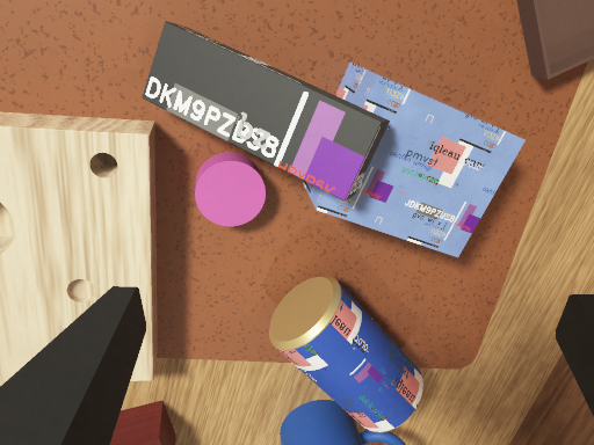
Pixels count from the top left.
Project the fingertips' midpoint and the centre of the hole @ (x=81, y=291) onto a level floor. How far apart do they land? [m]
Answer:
Approximately 0.170 m.
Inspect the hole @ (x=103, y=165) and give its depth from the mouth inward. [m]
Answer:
Approximately 0.024 m.
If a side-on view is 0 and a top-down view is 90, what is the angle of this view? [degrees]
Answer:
Approximately 64°.
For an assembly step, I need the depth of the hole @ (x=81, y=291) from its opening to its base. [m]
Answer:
Approximately 0.005 m.
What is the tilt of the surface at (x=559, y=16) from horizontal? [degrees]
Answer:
Approximately 0°.
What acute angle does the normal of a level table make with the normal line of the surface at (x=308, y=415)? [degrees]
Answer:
Approximately 90°.
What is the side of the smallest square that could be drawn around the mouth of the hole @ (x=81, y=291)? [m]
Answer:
Approximately 0.018 m.
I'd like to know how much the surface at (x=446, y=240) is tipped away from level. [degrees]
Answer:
Approximately 0°.
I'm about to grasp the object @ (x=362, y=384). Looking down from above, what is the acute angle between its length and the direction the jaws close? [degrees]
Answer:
Approximately 51°.
